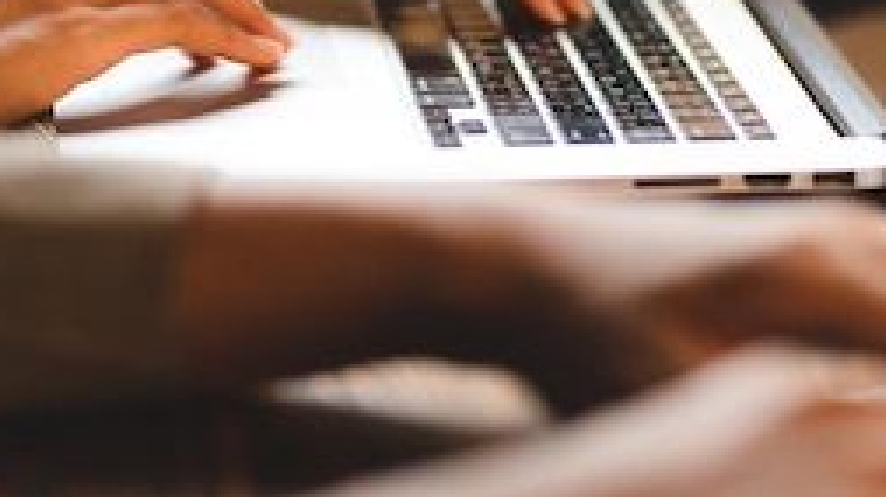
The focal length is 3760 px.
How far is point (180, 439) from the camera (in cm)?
77.2
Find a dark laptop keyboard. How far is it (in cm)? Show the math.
Position in the image: (565, 71)
Edge pixels: (400, 54), (758, 106)
Apparent span = √((758 - 400)² + (106 - 54)²) = 362 px
Physical span ≈ 9.8 cm
Distance from the camera = focal length × physical span / apparent span = 3760 × 9.8 / 362 = 101.8 cm
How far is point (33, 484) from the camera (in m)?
0.756
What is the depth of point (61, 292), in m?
0.767
